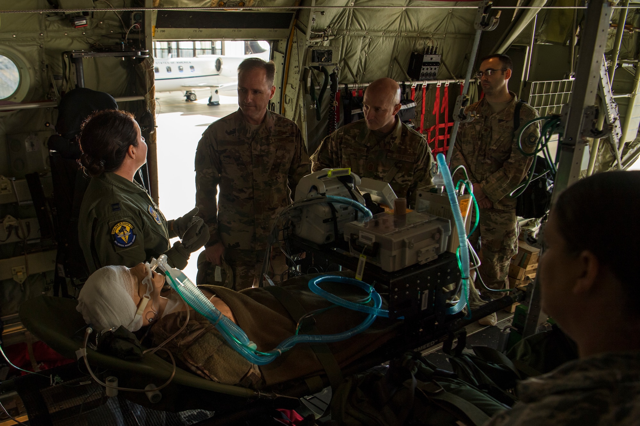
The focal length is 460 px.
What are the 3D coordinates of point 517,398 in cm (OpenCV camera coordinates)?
(81, 76, 186)

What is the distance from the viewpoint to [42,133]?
3543 millimetres

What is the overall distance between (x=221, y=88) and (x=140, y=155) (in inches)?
450

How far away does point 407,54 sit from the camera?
5480 mm

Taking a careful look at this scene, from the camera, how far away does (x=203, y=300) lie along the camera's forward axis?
1.86 meters

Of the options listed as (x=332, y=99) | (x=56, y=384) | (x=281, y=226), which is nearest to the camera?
(x=56, y=384)

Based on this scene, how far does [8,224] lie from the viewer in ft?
11.3

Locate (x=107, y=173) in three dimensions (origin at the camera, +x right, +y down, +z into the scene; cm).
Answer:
(-105, -20, 226)

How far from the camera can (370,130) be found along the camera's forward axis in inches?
128

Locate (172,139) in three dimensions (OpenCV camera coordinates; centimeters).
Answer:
(-305, -152, 942)

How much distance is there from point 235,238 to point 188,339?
1.47 m

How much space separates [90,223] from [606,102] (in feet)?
12.9

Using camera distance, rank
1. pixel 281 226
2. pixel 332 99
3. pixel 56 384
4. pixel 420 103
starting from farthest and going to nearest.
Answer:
pixel 420 103 > pixel 332 99 > pixel 281 226 > pixel 56 384

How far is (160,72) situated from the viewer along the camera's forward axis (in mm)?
11844

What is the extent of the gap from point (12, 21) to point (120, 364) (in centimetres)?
282

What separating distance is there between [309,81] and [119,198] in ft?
9.44

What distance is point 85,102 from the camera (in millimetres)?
3287

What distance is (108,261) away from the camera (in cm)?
222

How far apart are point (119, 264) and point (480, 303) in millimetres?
2324

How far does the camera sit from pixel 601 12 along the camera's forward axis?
2.09m

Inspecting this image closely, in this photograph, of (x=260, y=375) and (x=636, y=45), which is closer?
(x=260, y=375)

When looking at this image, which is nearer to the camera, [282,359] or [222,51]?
[282,359]

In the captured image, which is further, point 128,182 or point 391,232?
point 128,182
